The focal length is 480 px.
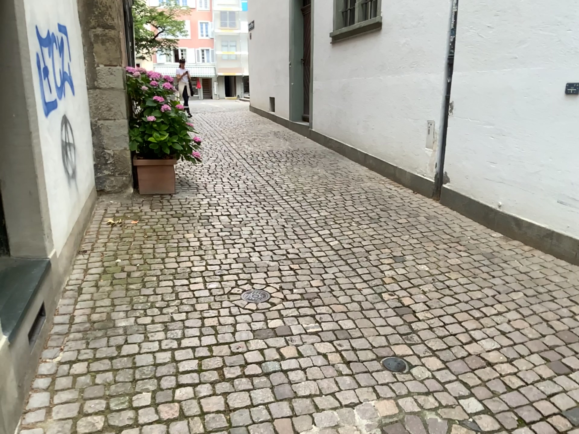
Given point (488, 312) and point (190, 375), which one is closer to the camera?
point (190, 375)

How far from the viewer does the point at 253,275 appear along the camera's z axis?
133 inches

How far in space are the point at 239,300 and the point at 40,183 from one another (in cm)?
134

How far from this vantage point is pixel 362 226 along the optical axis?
4391 mm

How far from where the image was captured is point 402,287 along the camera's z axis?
323 centimetres

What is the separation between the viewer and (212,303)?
298 centimetres

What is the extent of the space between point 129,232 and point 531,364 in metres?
3.16

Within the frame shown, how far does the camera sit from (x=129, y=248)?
3783 millimetres

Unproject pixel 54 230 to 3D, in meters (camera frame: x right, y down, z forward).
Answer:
(-1.41, 0.08, 2.95)

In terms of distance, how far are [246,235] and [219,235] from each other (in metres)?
0.23

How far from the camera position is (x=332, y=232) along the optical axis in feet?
13.9

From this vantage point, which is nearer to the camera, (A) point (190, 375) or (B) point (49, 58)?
(A) point (190, 375)

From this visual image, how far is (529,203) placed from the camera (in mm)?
3760

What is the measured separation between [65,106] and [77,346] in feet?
6.40

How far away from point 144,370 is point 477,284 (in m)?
2.17

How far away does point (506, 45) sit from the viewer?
3869 millimetres

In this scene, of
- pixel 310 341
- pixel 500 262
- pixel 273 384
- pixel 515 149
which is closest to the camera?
pixel 273 384

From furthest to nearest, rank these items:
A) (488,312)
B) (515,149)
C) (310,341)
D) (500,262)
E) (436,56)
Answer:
(436,56)
(515,149)
(500,262)
(488,312)
(310,341)

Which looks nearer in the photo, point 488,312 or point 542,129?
point 488,312

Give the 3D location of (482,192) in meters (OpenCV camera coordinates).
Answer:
(1.76, -0.22, 4.30)

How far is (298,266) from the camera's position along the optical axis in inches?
140

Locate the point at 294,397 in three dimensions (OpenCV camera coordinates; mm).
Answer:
(42, 810, 2156)

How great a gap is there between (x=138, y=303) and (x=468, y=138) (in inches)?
128
